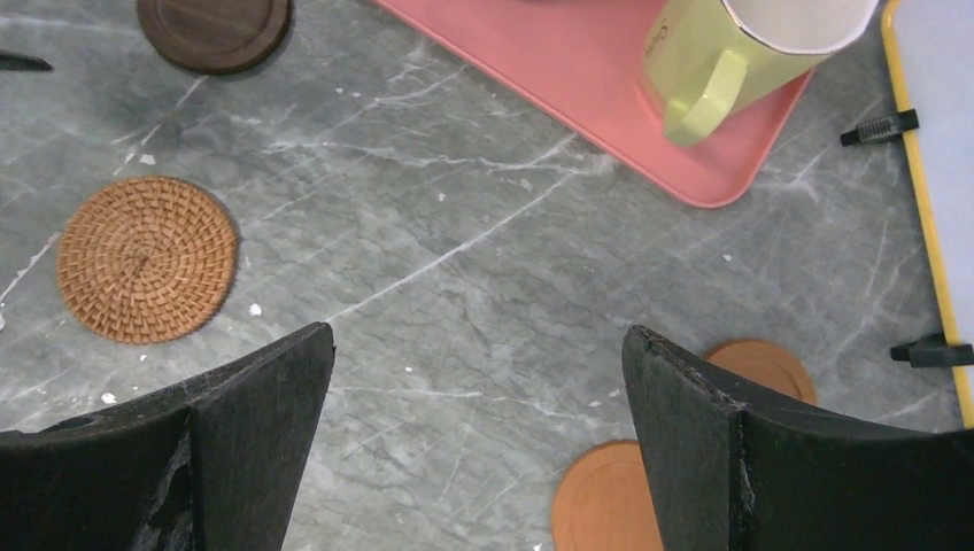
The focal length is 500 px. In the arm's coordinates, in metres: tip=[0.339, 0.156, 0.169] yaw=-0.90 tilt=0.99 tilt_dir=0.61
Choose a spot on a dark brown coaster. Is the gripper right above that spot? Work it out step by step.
Dark brown coaster: at (214, 35)
Going straight down, the gripper lands at: (466, 332)
Gap right in the picture ≈ -0.155 m
Gap up in the picture ≈ 0.182 m
Picture right, in the arm's axes = (cos(yaw), sin(yaw)) = (cos(-0.90), sin(-0.90)) = (0.622, -0.783)
Picture up, in the arm's axes = (-sin(yaw), cos(yaw)) = (0.783, 0.622)
Move = gap right * picture right + gap up * picture up = -0.155 * (0.622, -0.783) + 0.182 * (0.783, 0.622) = (0.046, 0.235) m
Target = tip + move = (0.339, 0.156) + (0.046, 0.235) = (0.385, 0.391) m
Length of the move = sqrt(0.046^2 + 0.235^2) = 0.239 m
Lined up (within 0.02 m)? 0.239 >= 0.02, so no
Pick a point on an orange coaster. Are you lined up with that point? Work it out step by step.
Orange coaster: at (752, 358)
Going straight down, the gripper lands at: (466, 332)
Gap right in the picture ≈ 0.183 m
Gap up in the picture ≈ -0.017 m
Picture right, in the arm's axes = (cos(yaw), sin(yaw)) = (cos(-0.90), sin(-0.90)) = (0.622, -0.783)
Picture up, in the arm's axes = (-sin(yaw), cos(yaw)) = (0.783, 0.622)
Move = gap right * picture right + gap up * picture up = 0.183 * (0.622, -0.783) + (-0.017) * (0.783, 0.622) = (0.101, -0.154) m
Target = tip + move = (0.339, 0.156) + (0.101, -0.154) = (0.440, 0.002) m
Length of the move = sqrt(0.101^2 + (-0.154)^2) = 0.184 m
Lined up (within 0.02 m)? 0.184 >= 0.02, so no
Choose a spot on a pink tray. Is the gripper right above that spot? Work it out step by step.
Pink tray: at (556, 46)
Going straight down, the gripper lands at: (466, 332)
Gap right in the picture ≈ 0.058 m
Gap up in the picture ≈ 0.186 m
Picture right, in the arm's axes = (cos(yaw), sin(yaw)) = (cos(-0.90), sin(-0.90)) = (0.622, -0.783)
Picture up, in the arm's axes = (-sin(yaw), cos(yaw)) = (0.783, 0.622)
Move = gap right * picture right + gap up * picture up = 0.058 * (0.622, -0.783) + 0.186 * (0.783, 0.622) = (0.182, 0.070) m
Target = tip + move = (0.339, 0.156) + (0.182, 0.070) = (0.521, 0.226) m
Length of the move = sqrt(0.182^2 + 0.070^2) = 0.195 m
Lined up (within 0.02 m)? 0.195 >= 0.02, so no
